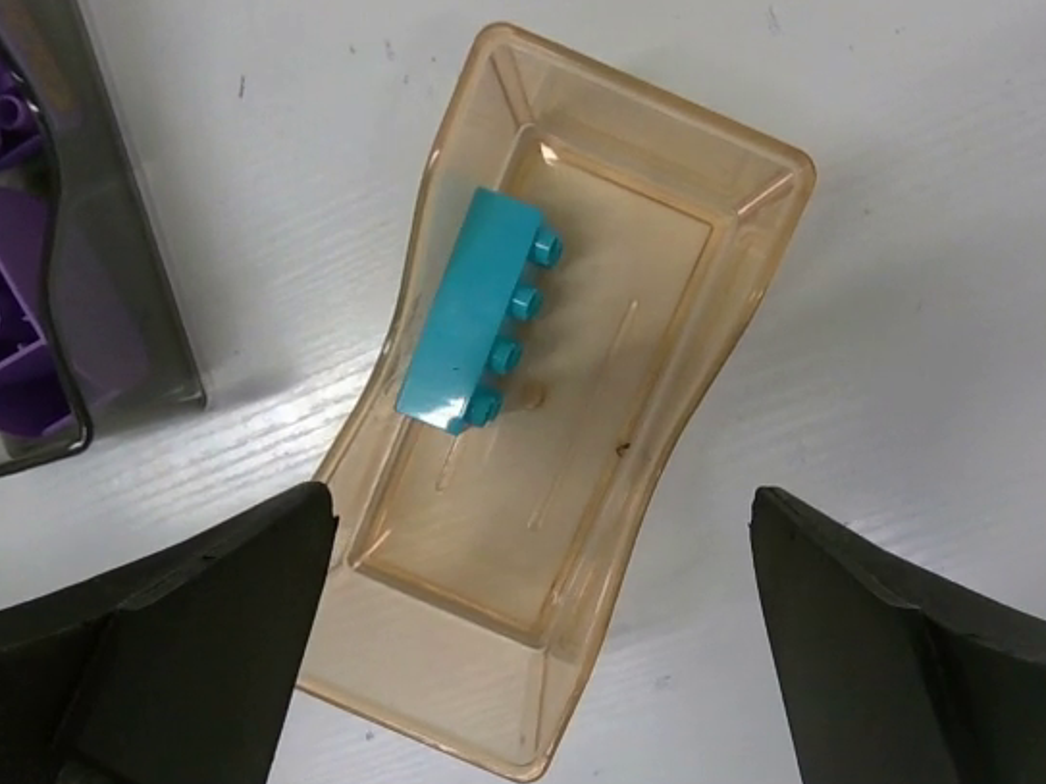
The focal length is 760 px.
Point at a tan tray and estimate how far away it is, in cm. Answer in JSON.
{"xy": [442, 663], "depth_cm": 22.9}
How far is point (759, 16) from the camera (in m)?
0.220
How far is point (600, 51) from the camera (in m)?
0.223
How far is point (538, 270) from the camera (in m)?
0.214
